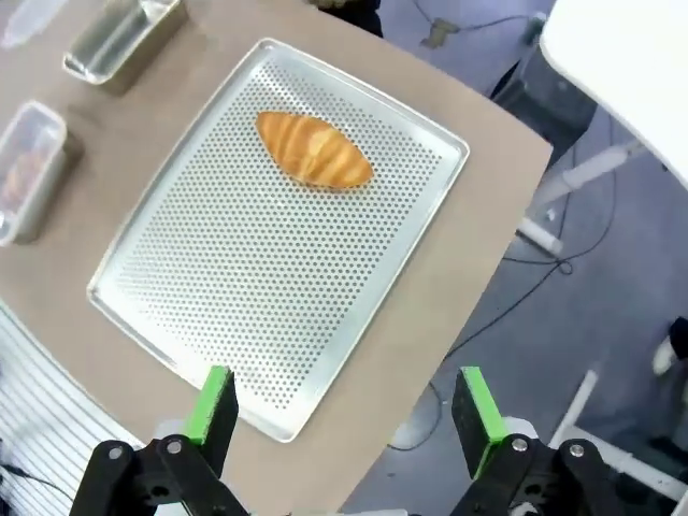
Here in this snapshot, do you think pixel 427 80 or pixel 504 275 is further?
pixel 504 275

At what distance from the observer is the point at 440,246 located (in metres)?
0.439

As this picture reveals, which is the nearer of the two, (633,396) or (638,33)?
(638,33)

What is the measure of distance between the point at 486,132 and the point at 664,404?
1.775m

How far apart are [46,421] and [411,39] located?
1.676 meters

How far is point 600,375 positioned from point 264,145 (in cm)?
155.6

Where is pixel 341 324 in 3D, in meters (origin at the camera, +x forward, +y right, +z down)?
(0.426, -0.008, 0.064)

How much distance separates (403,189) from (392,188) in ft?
0.042

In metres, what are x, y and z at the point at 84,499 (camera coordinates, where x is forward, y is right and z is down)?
(0.063, -0.061, 0.054)

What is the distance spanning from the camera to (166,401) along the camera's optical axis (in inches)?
16.20

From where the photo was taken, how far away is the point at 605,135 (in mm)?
1384

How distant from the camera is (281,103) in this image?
0.449m

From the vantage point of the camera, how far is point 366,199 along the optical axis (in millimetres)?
444

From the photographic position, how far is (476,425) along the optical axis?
0.106 m

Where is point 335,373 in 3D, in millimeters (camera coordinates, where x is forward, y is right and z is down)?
(411, -14, 116)

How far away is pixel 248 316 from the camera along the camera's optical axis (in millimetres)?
424

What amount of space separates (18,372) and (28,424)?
8.0cm

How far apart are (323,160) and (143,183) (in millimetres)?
233

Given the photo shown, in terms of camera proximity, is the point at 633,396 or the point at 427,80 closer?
the point at 427,80

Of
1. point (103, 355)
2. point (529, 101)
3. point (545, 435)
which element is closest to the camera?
point (103, 355)

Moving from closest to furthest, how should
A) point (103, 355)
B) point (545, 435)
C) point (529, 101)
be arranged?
point (103, 355) → point (529, 101) → point (545, 435)

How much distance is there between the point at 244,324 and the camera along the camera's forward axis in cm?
42.3

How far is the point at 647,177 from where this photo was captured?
55.09 inches
